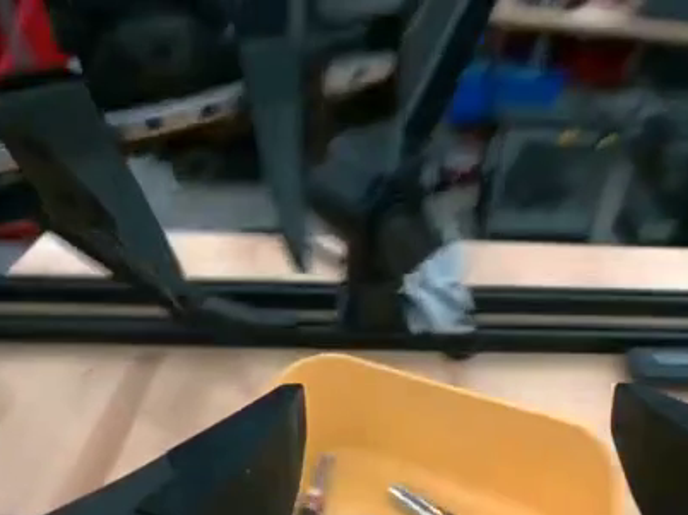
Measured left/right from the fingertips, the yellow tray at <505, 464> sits 5 centimeters right.
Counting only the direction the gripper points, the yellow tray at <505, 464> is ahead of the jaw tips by 18 centimeters.
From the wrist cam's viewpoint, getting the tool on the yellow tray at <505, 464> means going down.
